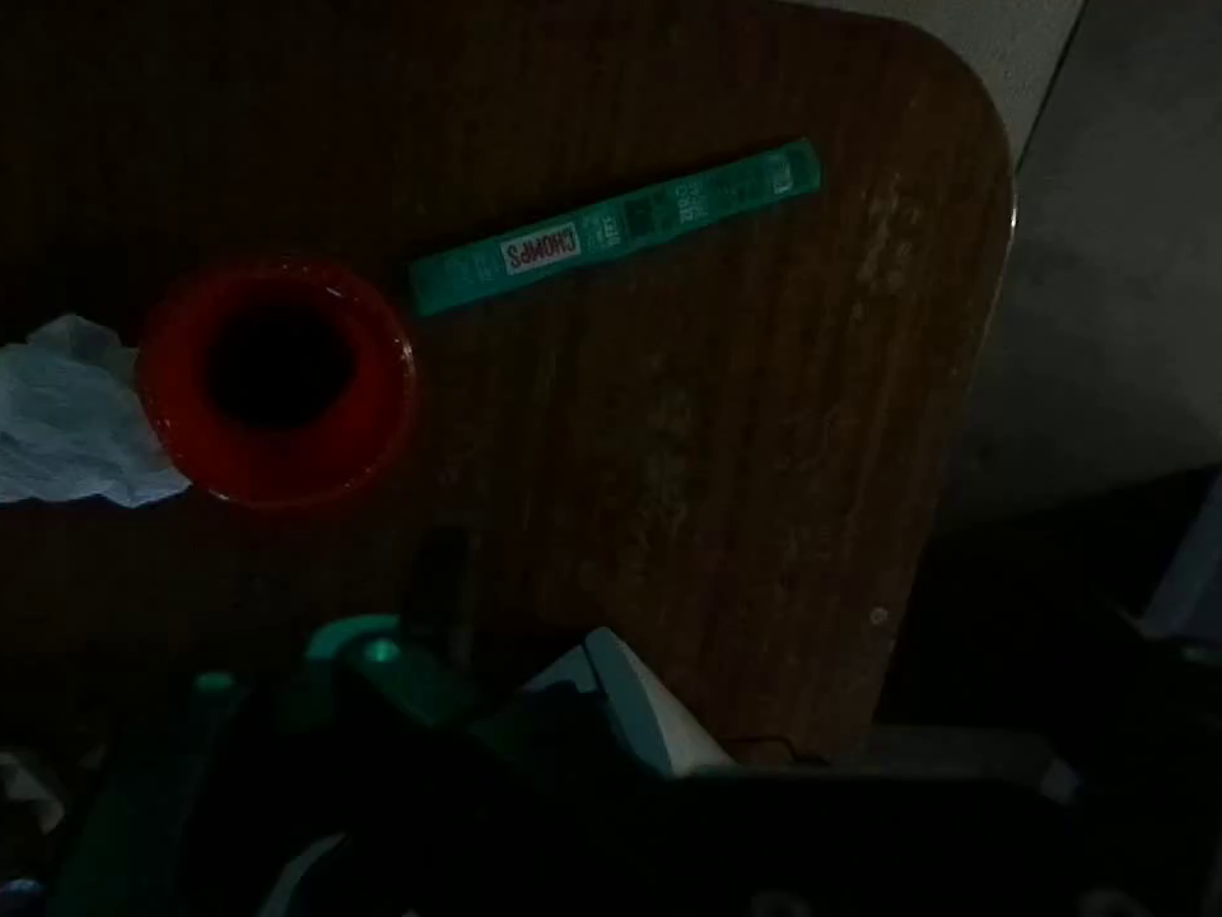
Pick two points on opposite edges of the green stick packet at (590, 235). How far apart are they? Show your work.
Real size ≈ 25.9 cm
Opposite edges: (412, 293), (819, 162)
Size in the image = √((819 - 412)² + (293 - 162)²) = 428 px
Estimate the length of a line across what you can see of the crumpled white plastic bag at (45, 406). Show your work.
Real size ≈ 10.5 cm
Opposite edges: (44, 324), (48, 503)
Size in the image = √((48 - 44)² + (503 - 324)²) = 179 px
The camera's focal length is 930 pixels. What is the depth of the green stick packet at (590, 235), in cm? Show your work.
Depth = focal length · real size / size in the image = 930 · 25.9 / 428 = 56.3 cm
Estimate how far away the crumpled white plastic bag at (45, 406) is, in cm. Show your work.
Depth = focal length · real size / size in the image = 930 · 10.5 / 179 = 54.6 cm
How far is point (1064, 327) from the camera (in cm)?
160.4
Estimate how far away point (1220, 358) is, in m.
1.670
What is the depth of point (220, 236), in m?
0.518
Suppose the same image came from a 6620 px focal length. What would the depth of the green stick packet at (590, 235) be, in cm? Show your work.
Depth = focal length · real size / size in the image = 6620 · 25.9 / 428 = 400.6 cm
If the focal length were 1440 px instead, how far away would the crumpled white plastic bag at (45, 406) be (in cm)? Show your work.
Depth = focal length · real size / size in the image = 1440 · 10.5 / 179 = 84.5 cm
